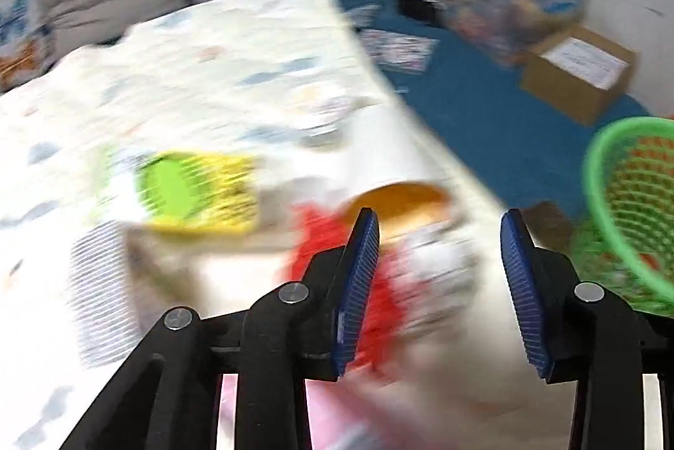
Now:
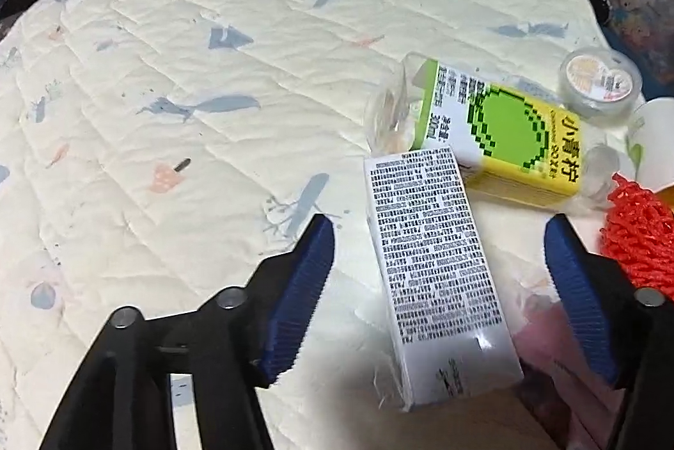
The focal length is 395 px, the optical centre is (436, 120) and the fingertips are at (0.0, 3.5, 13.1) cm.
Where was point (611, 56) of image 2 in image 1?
[350, 73]
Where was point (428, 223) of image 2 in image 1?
[96, 281]
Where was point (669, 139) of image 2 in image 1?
[365, 151]
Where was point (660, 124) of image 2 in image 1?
[360, 137]
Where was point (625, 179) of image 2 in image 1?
[308, 205]
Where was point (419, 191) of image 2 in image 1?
[93, 257]
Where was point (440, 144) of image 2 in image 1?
[106, 218]
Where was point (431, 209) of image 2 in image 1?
[98, 270]
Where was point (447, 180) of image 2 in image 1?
[109, 245]
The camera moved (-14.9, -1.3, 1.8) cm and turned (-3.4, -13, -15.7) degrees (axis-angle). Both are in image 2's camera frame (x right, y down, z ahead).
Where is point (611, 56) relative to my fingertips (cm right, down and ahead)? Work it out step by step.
In image 1: (350, 73)
Lens distortion: too large to triangulate
Depth by eye ~ 32.6 cm
Right of the camera ~ 15.7 cm
Down from the camera ~ -5.7 cm
From the fingertips = (right, down, depth) - fingertips = (15.7, -5.7, 32.6) - (0.0, 3.5, 13.1) = (15.7, -9.2, 19.5) cm
Between the fingers? no
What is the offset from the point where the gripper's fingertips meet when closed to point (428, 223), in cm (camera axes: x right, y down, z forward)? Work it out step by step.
In image 1: (96, 281)
Lens distortion: too large to triangulate
Depth by eye ~ 15.1 cm
Right of the camera = (x - centre x) * depth / focal length = (428 - 436) * 15.1 / 395 = -0.3 cm
Down from the camera = (y - centre y) * depth / focal length = (223 - 120) * 15.1 / 395 = 3.9 cm
From the fingertips = (right, down, depth) - fingertips = (-0.3, 3.9, 15.1) - (0.0, 3.5, 13.1) = (-0.3, 0.4, 2.0) cm
Between the fingers? no
